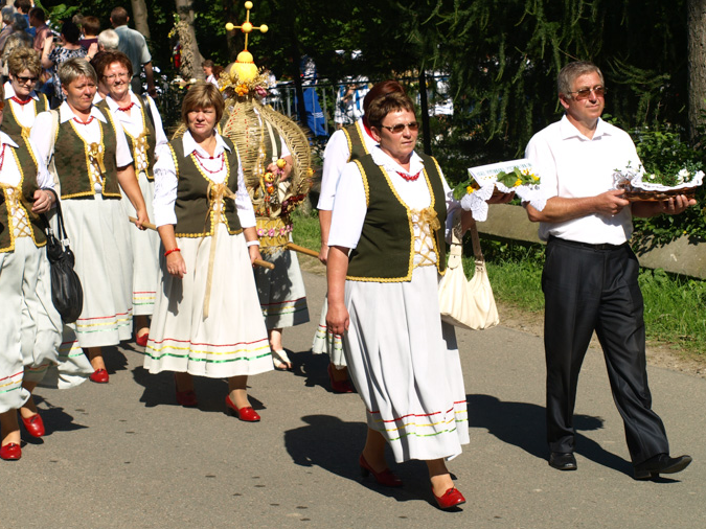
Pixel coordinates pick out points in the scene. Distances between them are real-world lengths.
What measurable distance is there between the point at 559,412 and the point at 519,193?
1202 millimetres

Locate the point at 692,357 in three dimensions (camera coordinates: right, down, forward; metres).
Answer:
(2.38, 0.65, 8.10)

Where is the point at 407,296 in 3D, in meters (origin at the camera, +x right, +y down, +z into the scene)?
(0.25, 0.15, 5.28)

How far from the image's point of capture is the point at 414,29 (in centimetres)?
1193

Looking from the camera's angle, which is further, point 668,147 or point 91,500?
point 668,147

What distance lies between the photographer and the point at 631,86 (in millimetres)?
11356

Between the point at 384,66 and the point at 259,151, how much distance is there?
701 cm

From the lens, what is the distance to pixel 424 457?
5194mm

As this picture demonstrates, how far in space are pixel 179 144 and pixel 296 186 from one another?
3.53 feet

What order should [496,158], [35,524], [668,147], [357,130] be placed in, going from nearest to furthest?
[35,524], [357,130], [668,147], [496,158]

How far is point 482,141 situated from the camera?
12871 mm

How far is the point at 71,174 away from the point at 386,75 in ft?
23.5

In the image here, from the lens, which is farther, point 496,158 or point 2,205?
point 496,158

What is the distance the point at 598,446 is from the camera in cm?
632

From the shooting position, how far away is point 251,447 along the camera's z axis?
251 inches

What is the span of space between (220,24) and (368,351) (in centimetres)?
1917

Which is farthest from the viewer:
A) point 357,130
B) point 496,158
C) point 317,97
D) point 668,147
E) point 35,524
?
point 317,97

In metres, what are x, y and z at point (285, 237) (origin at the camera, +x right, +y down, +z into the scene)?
(-0.46, -0.18, 7.77)

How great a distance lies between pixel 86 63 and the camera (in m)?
7.92

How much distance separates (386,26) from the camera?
522 inches

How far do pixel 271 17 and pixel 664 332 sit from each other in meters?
8.04

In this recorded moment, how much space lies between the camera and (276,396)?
7478mm

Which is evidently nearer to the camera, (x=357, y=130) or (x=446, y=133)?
(x=357, y=130)
